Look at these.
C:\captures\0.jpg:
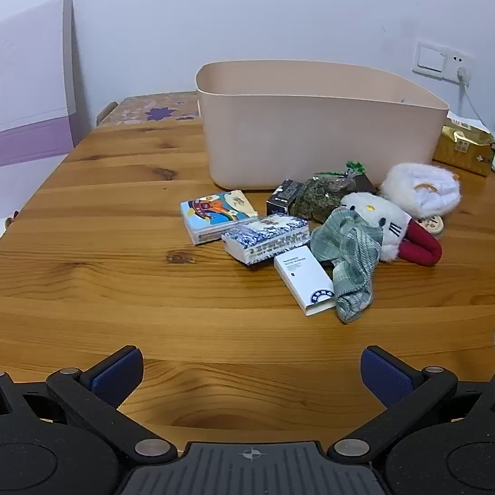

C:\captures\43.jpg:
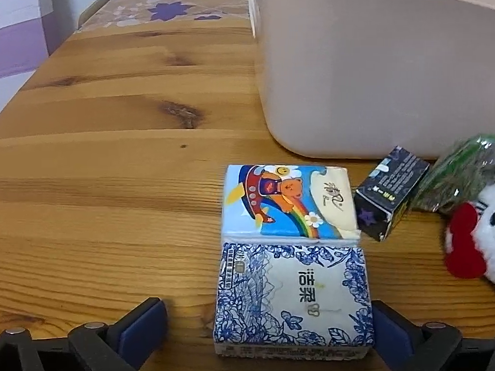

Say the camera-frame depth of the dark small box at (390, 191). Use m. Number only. 0.180
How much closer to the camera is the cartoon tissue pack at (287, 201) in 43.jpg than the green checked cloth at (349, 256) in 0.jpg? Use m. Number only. 0.052
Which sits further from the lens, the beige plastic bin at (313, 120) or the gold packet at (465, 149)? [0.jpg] gold packet
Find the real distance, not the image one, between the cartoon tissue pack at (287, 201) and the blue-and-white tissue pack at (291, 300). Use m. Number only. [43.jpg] 0.051
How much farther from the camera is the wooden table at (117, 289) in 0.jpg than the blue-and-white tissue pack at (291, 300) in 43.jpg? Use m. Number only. 0.131
